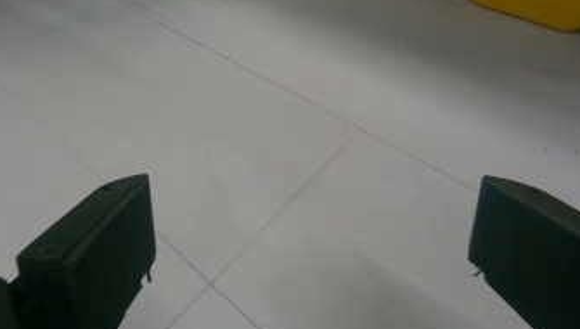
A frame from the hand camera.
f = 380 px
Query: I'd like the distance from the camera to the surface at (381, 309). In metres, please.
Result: approx. 0.128m
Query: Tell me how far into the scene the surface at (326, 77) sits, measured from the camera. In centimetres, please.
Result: approx. 19.8cm
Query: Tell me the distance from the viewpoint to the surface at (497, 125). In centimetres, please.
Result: approx. 17.2cm
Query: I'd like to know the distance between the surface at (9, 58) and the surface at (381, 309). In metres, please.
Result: approx. 0.255m
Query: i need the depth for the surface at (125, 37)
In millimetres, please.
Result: approx. 231mm
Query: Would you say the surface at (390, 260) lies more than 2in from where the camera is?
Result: yes
